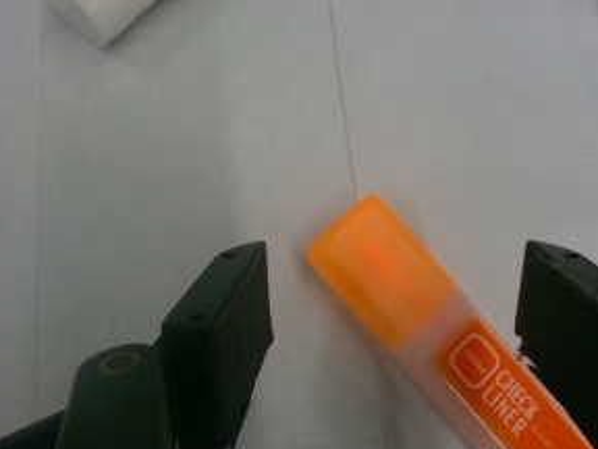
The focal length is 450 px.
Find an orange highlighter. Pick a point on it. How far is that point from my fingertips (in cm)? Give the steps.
Where the fingertips would meet: at (389, 275), depth ≈ 11.2 cm
Orange highlighter: at (374, 265), depth ≈ 12.1 cm
Ahead = object depth − fingertip depth = 12.1 − 11.2 = 0.9 cm
Right of the fingertips ≈ -0.3 cm
Down from the fingertips ≈ -0.2 cm
Straight-line distance = √(ahead² + right² + down²) = √(0.9² + (-0.3)² + (-0.2)²) = 1.0 cm
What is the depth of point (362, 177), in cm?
14.6
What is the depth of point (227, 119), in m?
0.143
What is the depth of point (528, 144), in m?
0.157
